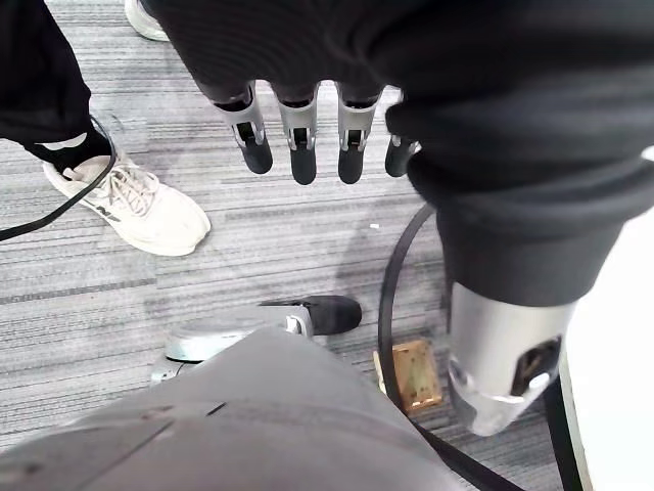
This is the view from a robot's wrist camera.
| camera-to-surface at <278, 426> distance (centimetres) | 10.2 |
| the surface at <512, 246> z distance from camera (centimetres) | 6.2 |
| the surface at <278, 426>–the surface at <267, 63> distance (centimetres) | 10.9 |
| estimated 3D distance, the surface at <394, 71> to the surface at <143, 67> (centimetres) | 77.1 |
